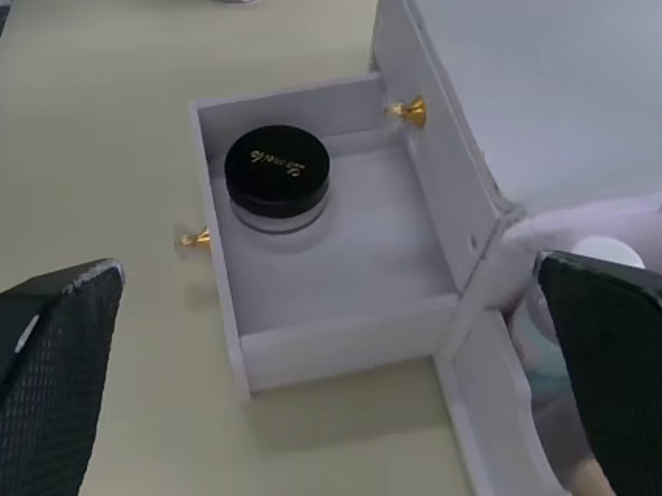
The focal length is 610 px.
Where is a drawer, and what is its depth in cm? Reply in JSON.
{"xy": [351, 293], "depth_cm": 29.1}
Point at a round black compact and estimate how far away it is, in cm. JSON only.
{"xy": [275, 164], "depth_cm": 29.4}
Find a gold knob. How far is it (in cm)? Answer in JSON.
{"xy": [409, 111], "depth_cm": 25.6}
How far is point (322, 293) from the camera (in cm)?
29.3
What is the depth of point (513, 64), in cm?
23.4
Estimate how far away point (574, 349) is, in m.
0.093
